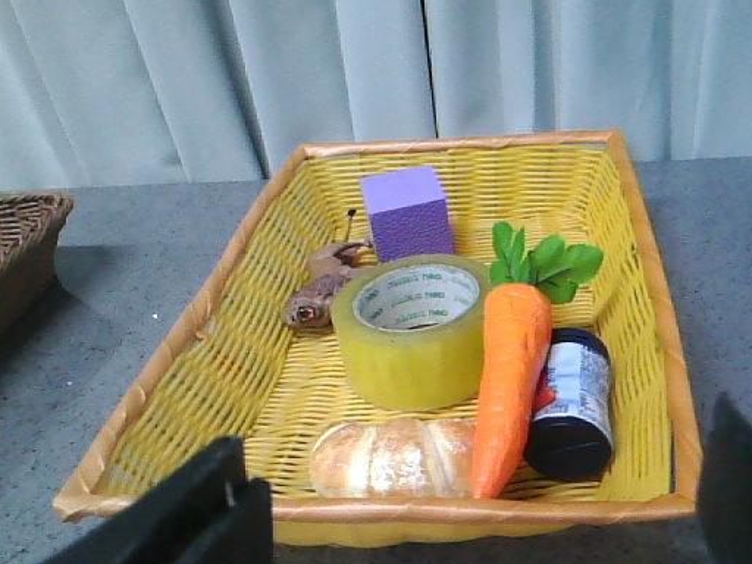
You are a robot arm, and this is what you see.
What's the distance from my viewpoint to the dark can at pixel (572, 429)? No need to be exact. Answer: approx. 36 cm
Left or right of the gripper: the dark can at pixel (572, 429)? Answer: right
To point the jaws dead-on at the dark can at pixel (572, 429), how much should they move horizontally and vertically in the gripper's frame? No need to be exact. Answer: 5 cm to the right, 13 cm down
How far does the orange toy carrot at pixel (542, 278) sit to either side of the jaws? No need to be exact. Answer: 4 cm to the right
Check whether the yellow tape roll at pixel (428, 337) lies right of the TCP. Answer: no
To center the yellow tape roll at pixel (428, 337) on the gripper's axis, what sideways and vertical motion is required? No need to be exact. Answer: 3 cm to the left, 11 cm down
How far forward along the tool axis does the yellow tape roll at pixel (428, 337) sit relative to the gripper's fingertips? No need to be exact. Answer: approx. 29 cm
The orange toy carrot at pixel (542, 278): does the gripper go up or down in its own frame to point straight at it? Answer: down
